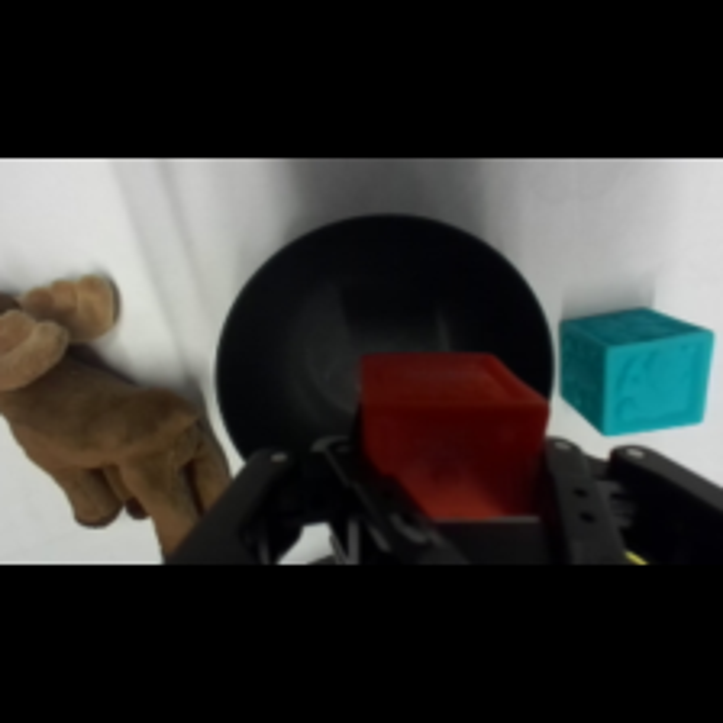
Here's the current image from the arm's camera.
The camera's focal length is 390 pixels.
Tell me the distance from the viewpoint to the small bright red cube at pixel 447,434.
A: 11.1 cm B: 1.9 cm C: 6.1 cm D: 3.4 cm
A
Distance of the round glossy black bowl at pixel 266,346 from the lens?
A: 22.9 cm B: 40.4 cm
A
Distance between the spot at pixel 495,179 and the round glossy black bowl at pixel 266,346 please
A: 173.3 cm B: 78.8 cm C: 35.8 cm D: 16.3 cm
D
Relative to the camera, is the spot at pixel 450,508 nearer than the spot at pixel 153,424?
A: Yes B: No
A
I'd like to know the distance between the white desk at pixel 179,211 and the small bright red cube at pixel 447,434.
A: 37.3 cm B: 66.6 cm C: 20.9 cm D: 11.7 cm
C
